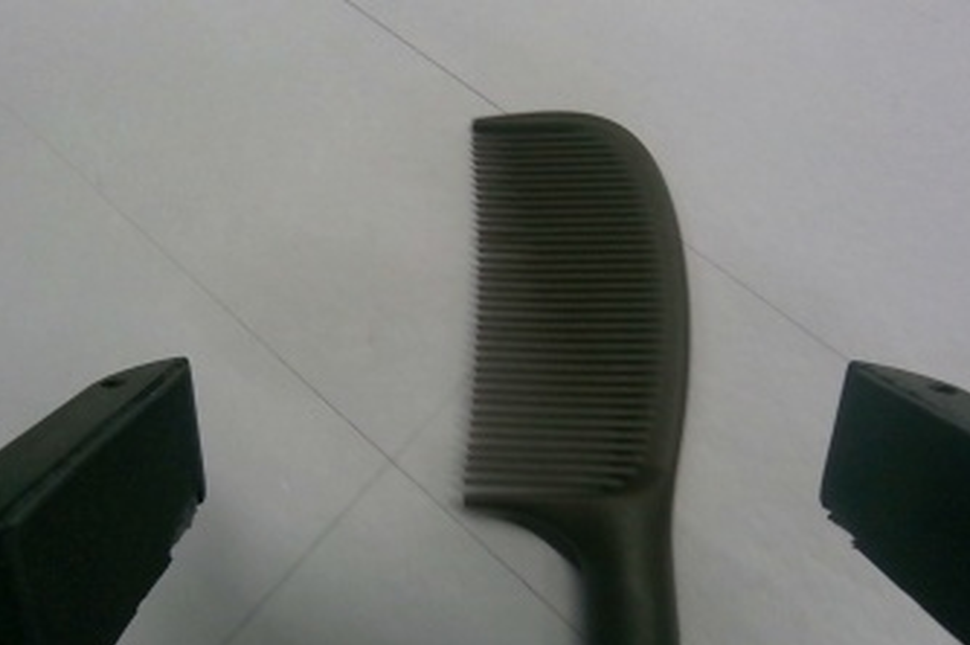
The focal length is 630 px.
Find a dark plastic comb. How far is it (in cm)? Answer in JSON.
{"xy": [582, 286], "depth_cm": 16.1}
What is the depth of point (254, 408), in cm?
15.5
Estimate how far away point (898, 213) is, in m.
0.169
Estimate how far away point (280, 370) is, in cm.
15.8
